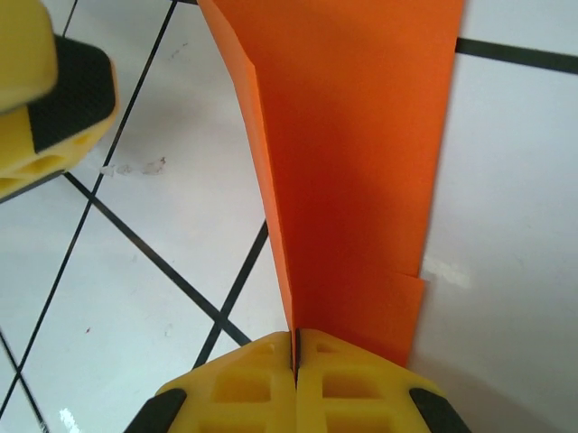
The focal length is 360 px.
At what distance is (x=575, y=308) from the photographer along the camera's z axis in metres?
0.070

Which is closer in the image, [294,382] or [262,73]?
[294,382]

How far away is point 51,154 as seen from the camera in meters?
0.083

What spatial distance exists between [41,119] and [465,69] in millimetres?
100

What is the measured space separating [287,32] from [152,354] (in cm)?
12.3

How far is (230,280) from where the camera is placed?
4.59 inches

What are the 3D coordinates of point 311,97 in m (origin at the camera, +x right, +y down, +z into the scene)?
(0.007, -0.037, 0.108)

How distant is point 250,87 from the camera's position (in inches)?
4.57

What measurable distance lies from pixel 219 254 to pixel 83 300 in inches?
3.29

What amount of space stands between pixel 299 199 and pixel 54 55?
0.066m

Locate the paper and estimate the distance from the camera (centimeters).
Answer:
[353, 134], 9.9 centimeters

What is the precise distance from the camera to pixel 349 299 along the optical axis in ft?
0.303

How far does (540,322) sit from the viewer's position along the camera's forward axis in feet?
0.237

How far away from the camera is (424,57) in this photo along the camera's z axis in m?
0.092

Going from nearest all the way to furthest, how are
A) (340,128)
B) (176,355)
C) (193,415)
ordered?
(193,415) < (340,128) < (176,355)

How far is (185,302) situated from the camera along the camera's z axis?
0.126 m

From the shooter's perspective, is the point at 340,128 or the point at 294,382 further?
the point at 340,128

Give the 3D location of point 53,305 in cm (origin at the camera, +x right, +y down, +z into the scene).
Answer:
(-11.5, 4.2, 17.3)
